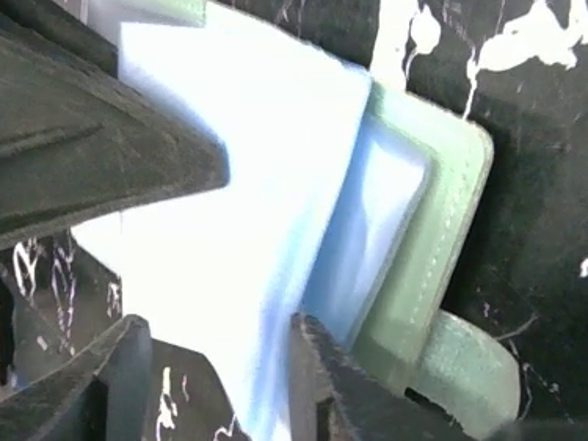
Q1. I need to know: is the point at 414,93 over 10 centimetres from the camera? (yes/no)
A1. yes

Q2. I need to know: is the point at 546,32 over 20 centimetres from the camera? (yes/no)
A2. no

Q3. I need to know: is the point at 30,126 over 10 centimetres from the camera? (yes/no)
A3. yes

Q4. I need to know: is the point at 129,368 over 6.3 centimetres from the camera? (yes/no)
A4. yes

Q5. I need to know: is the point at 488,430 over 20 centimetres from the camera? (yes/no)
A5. no

